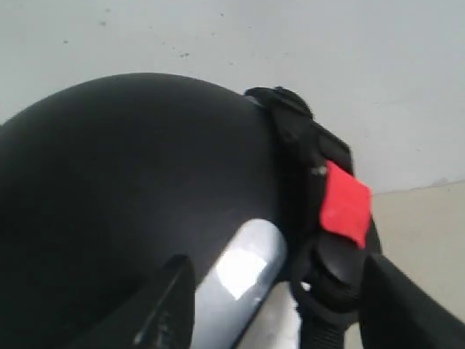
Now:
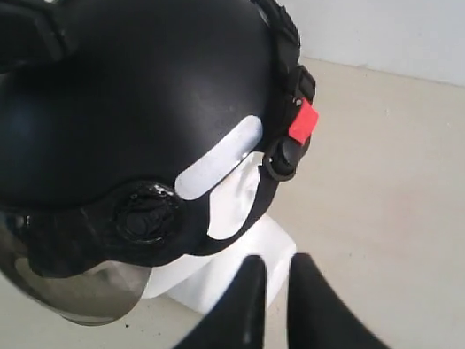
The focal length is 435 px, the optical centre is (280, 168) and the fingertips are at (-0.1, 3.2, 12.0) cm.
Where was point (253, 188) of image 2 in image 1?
out of view
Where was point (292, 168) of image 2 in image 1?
[356, 293]
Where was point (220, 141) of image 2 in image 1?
[212, 267]
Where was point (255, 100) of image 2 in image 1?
[260, 196]
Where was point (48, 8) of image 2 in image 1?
out of view
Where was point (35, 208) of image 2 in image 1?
out of view
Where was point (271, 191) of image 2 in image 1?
out of view
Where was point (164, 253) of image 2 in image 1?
out of view
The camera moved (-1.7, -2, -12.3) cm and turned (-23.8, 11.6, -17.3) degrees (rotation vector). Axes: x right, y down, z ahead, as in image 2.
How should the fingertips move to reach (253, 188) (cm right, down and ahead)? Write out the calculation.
In image 1: out of view, so can't triangulate
Depth by eye: about 27.4 cm
Right of the camera = (x - centre x) * depth / focal length = (253 - 280) * 27.4 / 435 = -1.7 cm
Down from the camera = (y - centre y) * depth / focal length = (188 - 168) * 27.4 / 435 = 1.3 cm
From the fingertips = (right, down, depth) - fingertips = (-1.7, 1.3, 27.4) - (-0.1, 3.2, 12.0) = (-1.6, -1.9, 15.4) cm
Between the fingers? no
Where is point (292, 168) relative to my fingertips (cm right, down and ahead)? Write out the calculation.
In image 1: (356, 293)
Lens distortion: small
With the camera's turn undone = (356, 293) rotated by (23.8, -11.6, 17.3) degrees = (254, 113)
Shift in y = 113 - 168 = -55 px
Pixels from centre = 113 - 168 = -55 px
Depth = (focal length * move down - pixels from centre * move ahead) / shift = (435 * (-2) - (-55) * (-12.3)) / (-55) = (-870 - 676.5) / (-55) = -1546.5 / (-55) = 28.1 cm
Right of the camera = (x - centre x) * depth / focal length = (292 - 280) * 28.1 / 435 = 0.8 cm
Down from the camera = (y - centre y) * depth / focal length = (168 - 168) * 28.1 / 435 = 0.0 cm
From the fingertips = (right, down, depth) - fingertips = (0.8, 0.0, 28.1) - (-0.1, 3.2, 12.0) = (0.9, -3.2, 16.1) cm
Between the fingers? no
